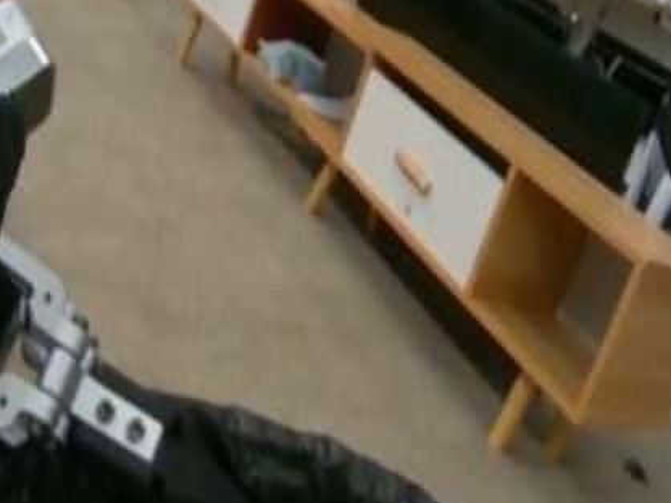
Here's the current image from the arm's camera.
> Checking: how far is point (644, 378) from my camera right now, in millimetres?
about 1450mm
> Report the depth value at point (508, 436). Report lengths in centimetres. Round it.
about 152cm
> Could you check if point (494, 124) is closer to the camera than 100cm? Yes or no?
no
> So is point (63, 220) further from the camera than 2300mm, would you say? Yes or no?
no
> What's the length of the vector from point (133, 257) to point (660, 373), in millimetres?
about 961mm
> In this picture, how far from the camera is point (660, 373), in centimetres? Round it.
about 148cm
